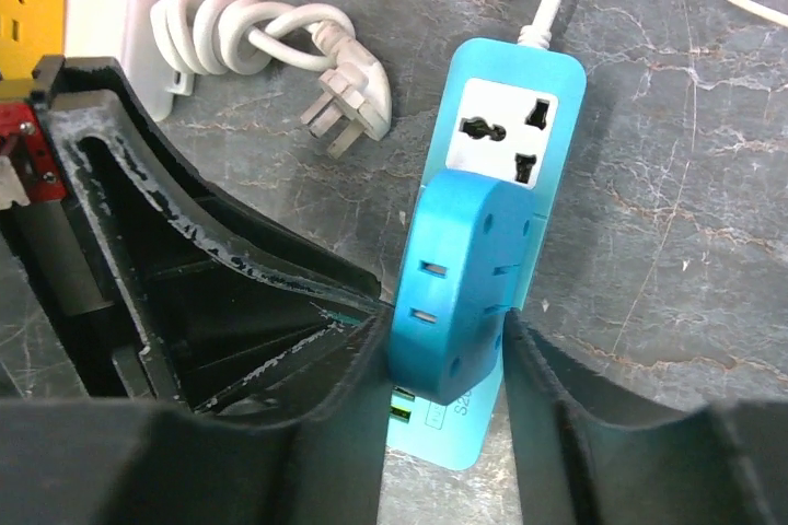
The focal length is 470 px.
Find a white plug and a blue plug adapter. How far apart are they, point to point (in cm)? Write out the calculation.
White plug: pixel (355, 98), depth: about 17.9 cm
Blue plug adapter: pixel (516, 84), depth: about 16.5 cm
Difference across the image: about 5.9 cm
Depth difference = 17.9 - 16.5 = 1.4 cm
Distance = sqrt(difference across the image^2 + depth difference^2) = sqrt(5.9^2 + 1.4^2) = 6.1 cm
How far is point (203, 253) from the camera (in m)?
0.11
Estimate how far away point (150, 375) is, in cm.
11.0
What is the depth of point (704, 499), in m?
0.04
